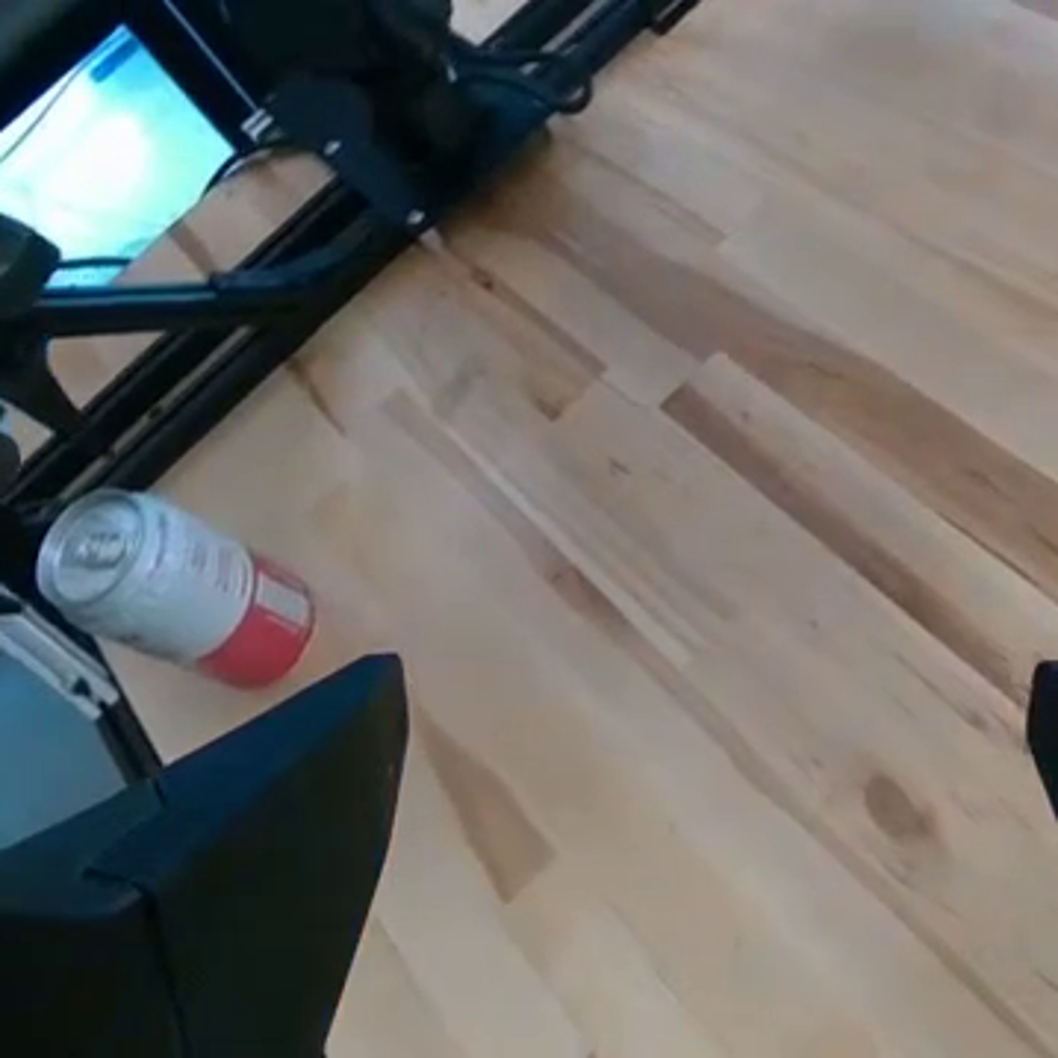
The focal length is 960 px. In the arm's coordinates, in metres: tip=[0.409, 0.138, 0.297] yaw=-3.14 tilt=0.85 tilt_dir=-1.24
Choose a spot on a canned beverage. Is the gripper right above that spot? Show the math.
Canned beverage: at (151, 579)
Going straight down, the gripper lands at: (951, 893)
Gap right in the picture ≈ -0.303 m
Gap up in the picture ≈ 0.121 m
Picture right, in the arm's axes = (cos(yaw), sin(yaw)) = (cos(-3.14), sin(-3.14)) = (-1.000, -0.002)
Picture up, in the arm's axes = (-sin(yaw), cos(yaw)) = (0.002, -1.000)
Move = gap right * picture right + gap up * picture up = -0.303 * (-1.000, -0.002) + 0.121 * (0.002, -1.000) = (0.303, -0.120) m
Goal = tip + move = (0.409, 0.138) + (0.303, -0.120) = (0.712, 0.018) m
Length of the move = sqrt(0.303^2 + (-0.120)^2) = 0.326 m
Lined up (within 0.02 m)? 0.326 >= 0.02, so no
